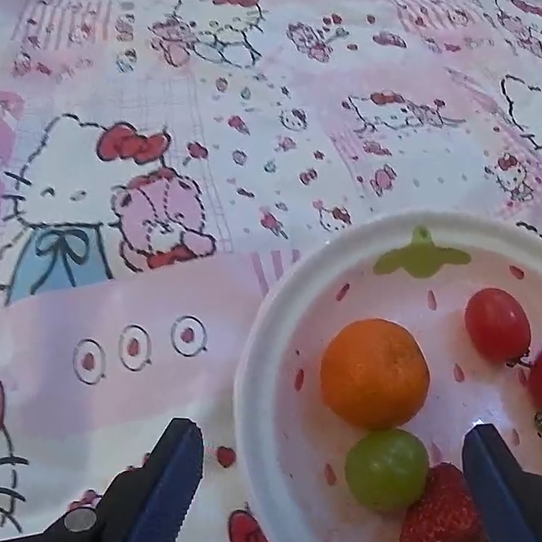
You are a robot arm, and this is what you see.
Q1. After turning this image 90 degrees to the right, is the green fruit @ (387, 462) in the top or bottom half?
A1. bottom

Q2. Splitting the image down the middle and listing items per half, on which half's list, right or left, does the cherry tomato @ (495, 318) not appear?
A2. left

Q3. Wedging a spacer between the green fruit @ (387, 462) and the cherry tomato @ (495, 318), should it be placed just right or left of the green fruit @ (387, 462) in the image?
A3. right

